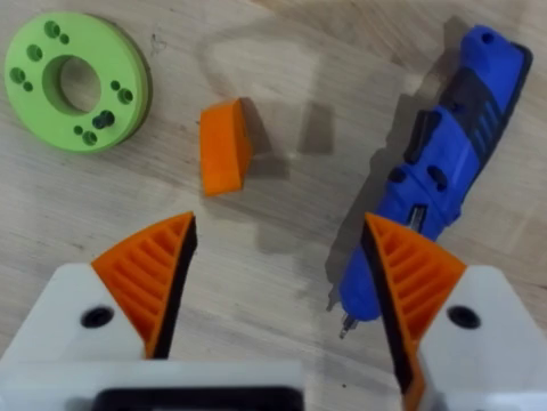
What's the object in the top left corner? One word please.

Ring

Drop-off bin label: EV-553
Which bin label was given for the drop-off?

The drop-off bin label is EV-553.

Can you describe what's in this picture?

A gripper with orange ribbed fingers is over a wooden surface holding a green ring with holes, a small orange block and a blue handheld tool.

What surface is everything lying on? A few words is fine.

A light wooden tabletop

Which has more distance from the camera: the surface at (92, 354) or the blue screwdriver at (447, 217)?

the blue screwdriver at (447, 217)

